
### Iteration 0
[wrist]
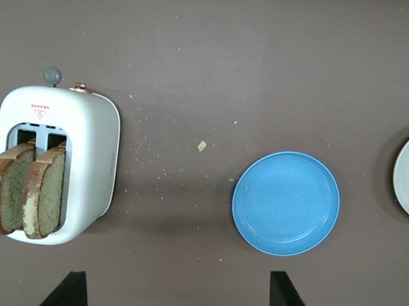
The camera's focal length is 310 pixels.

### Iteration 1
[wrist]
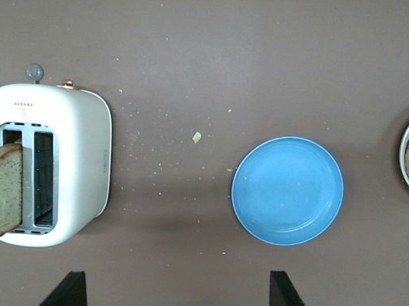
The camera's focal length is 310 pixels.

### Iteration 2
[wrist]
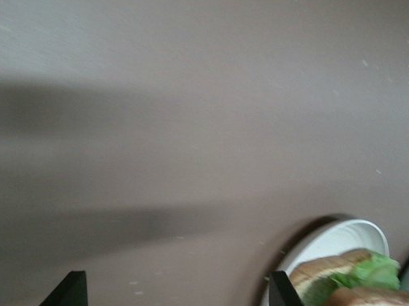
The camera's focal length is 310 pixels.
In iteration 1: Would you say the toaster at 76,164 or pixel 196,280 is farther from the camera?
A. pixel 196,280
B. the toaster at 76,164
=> A
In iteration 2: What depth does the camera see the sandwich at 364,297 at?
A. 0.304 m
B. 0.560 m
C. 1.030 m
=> A
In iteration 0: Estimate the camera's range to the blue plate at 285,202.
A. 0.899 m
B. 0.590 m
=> B
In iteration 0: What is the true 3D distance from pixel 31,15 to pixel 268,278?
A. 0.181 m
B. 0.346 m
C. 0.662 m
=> C
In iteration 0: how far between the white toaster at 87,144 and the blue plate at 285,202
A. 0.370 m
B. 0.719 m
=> A
